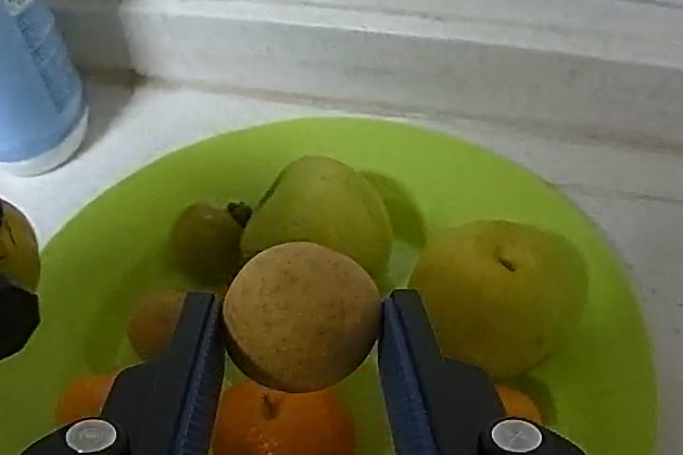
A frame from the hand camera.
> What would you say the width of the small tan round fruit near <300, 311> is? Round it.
3 centimeters
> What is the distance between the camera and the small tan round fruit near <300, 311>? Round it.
11 centimeters
